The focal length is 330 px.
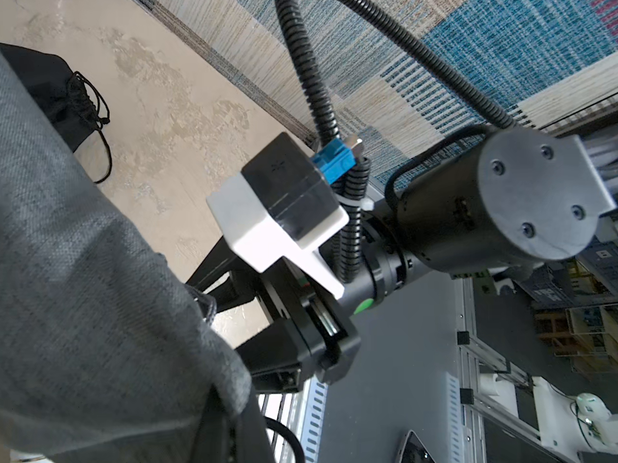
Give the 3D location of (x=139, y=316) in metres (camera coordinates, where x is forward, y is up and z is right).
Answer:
(0.098, -0.026, -0.055)

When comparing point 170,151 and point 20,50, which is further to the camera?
point 170,151

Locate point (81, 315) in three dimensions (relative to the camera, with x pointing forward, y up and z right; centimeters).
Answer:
(9.6, -2.6, -7.5)

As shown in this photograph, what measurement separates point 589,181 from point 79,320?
0.221 metres

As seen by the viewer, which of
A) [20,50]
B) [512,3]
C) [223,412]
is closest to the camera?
[223,412]

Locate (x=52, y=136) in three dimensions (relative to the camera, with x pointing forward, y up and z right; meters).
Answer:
(0.113, 0.036, -0.104)

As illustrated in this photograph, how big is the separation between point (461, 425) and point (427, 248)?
71.5cm

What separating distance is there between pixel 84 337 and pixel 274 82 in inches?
26.48

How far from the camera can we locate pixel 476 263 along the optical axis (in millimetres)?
199

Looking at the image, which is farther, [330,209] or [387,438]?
[387,438]

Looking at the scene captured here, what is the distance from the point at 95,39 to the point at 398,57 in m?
0.519

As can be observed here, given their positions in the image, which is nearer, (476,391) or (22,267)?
(22,267)

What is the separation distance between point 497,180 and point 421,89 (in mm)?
547

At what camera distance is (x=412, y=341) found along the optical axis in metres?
0.760

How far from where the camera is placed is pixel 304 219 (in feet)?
0.427

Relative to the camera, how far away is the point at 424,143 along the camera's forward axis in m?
0.755

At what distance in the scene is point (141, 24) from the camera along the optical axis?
20.71 inches

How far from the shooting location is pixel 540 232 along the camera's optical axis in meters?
0.170

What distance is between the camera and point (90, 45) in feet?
1.468

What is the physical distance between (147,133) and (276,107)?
0.326 meters

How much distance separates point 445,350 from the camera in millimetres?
829

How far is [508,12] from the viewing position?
0.550 meters

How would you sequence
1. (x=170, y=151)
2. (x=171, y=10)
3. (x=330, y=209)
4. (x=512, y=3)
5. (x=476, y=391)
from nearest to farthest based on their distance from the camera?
(x=330, y=209), (x=170, y=151), (x=512, y=3), (x=171, y=10), (x=476, y=391)
